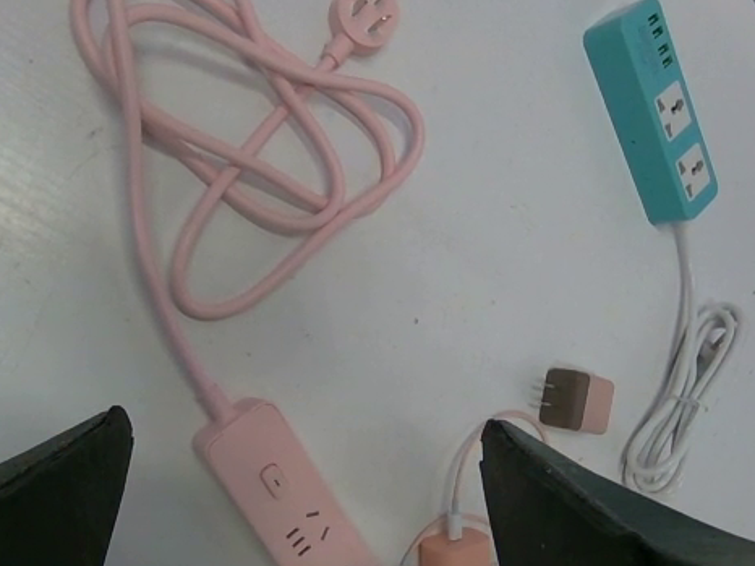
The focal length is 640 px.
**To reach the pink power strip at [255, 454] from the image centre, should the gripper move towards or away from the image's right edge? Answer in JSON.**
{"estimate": "away from"}

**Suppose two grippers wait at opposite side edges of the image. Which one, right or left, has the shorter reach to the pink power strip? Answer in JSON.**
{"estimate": "left"}

